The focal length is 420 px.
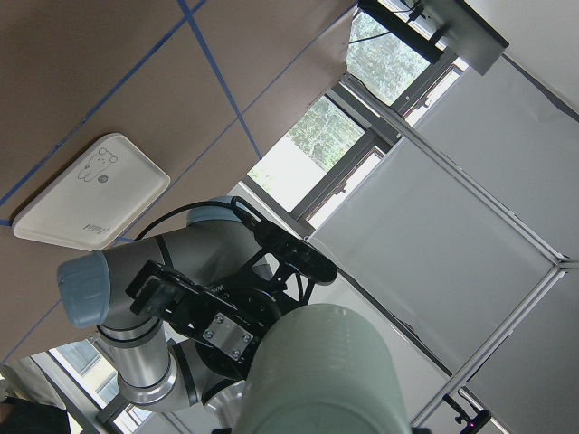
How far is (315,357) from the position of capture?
0.147 m

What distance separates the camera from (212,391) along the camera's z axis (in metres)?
0.713

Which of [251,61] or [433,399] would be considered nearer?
[251,61]

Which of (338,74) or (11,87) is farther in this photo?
(338,74)

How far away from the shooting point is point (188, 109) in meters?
0.781

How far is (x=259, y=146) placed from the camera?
1.257m

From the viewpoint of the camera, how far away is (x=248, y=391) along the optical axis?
0.154m

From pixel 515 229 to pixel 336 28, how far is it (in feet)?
2.699

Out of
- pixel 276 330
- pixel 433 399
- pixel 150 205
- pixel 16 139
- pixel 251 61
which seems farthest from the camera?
pixel 433 399

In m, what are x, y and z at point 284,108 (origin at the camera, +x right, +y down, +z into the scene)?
(-0.014, -0.311, 1.189)

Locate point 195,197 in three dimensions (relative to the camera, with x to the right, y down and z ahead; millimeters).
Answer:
(-260, -59, 1165)

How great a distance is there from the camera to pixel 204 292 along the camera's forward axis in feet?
0.960

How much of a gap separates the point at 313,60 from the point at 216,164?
367 mm

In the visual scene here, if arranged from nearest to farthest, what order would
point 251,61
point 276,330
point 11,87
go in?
point 276,330 < point 11,87 < point 251,61

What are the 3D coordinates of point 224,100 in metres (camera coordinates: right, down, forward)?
(-0.134, -0.244, 0.869)

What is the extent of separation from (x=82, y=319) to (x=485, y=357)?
1145 millimetres

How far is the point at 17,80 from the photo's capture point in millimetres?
453

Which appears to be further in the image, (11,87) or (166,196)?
(166,196)

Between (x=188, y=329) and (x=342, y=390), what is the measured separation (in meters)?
0.179

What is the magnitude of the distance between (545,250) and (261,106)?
0.969 meters

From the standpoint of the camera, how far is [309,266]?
368 mm

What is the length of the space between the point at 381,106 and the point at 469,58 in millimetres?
305

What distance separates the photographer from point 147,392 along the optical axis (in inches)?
24.38
